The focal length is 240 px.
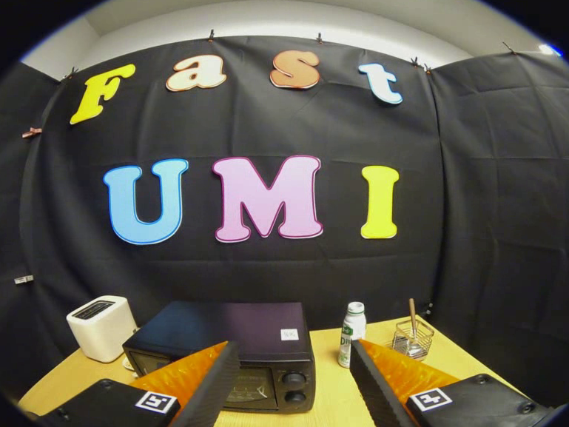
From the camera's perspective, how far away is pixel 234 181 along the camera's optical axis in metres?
0.821

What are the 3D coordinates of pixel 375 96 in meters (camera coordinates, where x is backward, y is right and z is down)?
(-0.958, 0.408, -0.645)

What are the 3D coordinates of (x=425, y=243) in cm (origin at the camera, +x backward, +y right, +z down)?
(-91.2, 60.7, 13.4)

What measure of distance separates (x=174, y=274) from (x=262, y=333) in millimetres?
534

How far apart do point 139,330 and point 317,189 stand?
2.401 ft

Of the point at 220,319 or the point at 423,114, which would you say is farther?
the point at 423,114

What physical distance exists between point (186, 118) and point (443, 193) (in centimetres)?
115.4

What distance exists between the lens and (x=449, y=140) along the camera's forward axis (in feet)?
3.052

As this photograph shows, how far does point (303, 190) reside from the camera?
85.0 cm

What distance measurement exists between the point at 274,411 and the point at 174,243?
2.199 ft

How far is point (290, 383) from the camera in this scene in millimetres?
267

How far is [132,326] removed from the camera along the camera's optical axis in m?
0.593

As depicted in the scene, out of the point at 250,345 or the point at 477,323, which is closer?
the point at 250,345

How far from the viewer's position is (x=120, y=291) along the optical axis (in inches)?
28.49

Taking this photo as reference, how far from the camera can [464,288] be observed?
31.64 inches

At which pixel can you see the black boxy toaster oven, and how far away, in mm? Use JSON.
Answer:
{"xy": [237, 326], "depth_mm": 390}

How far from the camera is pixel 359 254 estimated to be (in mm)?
859

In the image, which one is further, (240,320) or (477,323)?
(477,323)
